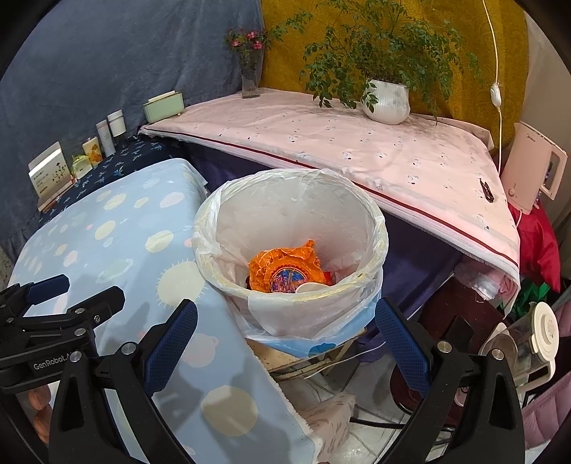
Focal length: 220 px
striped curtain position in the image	No striped curtain in this image.
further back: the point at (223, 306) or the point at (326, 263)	The point at (326, 263).
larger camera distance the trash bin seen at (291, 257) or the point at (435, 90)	The point at (435, 90).
